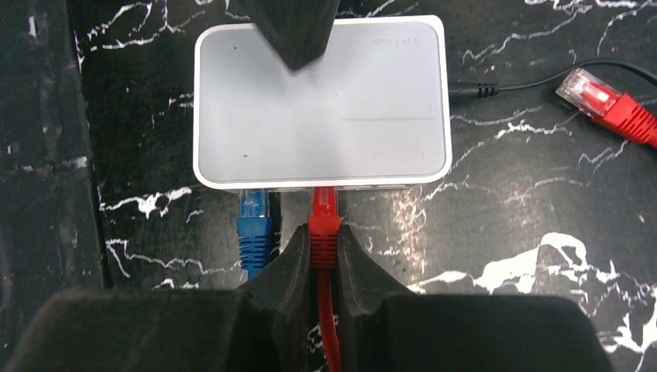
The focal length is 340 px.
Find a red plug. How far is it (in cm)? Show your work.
Location: (612, 108)
Opposite edges: (602, 125), (620, 94)
Apparent size = √((620 - 602)² + (125 - 94)²) = 36 px
Physical size ≈ 1.5 cm
Distance = focal length × physical size / apparent size = 340 × 1.5 / 36 = 14.2 cm
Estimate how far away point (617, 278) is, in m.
0.147
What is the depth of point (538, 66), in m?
0.155
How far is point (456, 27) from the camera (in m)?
0.158
